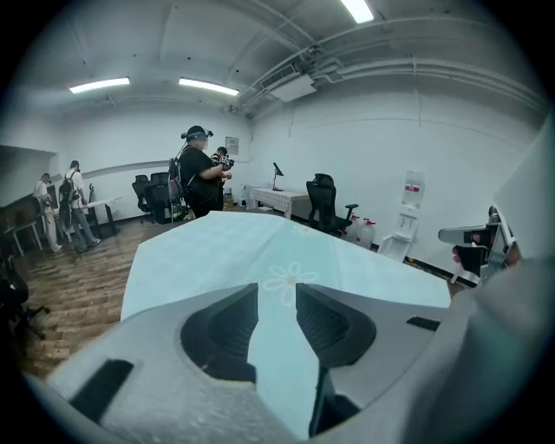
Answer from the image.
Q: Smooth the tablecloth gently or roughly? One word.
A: Gently
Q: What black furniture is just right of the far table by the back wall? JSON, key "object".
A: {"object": "office chair"}
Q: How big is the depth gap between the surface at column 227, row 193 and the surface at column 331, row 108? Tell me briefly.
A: Around 2.03 metres deeper.
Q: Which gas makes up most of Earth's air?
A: Nitrogen
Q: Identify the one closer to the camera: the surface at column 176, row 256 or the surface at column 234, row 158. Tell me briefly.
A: The surface at column 176, row 256, it seems.
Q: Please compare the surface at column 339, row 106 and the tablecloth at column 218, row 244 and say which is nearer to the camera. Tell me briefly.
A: Should be the tablecloth at column 218, row 244.
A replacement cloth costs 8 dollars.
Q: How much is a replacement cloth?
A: A replacement cloth costs 8 dollars.
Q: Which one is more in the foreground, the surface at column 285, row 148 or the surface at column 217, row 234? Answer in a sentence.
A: It's the surface at column 217, row 234.
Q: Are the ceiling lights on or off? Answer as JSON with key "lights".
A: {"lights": "on"}
